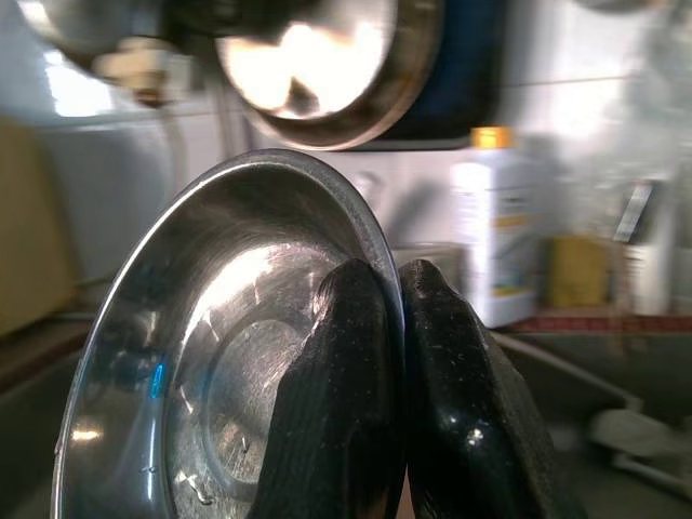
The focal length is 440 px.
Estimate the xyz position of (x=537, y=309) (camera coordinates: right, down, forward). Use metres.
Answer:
(0.238, 0.070, 0.540)

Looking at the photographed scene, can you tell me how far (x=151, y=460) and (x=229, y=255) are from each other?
86 mm

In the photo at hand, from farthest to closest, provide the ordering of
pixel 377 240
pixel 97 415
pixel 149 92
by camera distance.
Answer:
1. pixel 149 92
2. pixel 97 415
3. pixel 377 240

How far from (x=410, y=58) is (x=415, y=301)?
1.432 feet

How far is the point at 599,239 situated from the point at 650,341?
0.129m

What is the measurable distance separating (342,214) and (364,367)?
0.055 meters

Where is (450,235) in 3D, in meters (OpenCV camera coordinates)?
(0.137, -0.024, 0.574)

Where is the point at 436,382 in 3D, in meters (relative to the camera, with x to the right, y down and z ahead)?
(0.013, 0.018, 0.061)

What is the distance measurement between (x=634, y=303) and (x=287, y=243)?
0.497 m

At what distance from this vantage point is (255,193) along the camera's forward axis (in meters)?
0.154

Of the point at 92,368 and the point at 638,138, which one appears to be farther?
the point at 638,138

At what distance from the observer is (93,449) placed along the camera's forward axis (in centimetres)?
16.4

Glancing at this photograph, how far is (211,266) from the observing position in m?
0.185

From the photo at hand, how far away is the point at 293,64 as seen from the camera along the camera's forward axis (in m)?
0.476

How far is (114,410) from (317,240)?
108 mm

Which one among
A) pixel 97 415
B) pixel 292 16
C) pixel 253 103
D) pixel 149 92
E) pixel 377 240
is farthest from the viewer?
pixel 253 103

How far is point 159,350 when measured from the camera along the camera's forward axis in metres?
0.187

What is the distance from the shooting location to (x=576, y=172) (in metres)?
0.532

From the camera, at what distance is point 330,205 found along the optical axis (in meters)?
0.120

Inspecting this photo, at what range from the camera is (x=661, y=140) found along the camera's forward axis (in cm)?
44.1

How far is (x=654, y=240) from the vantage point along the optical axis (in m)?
0.481

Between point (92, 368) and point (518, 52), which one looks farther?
point (518, 52)
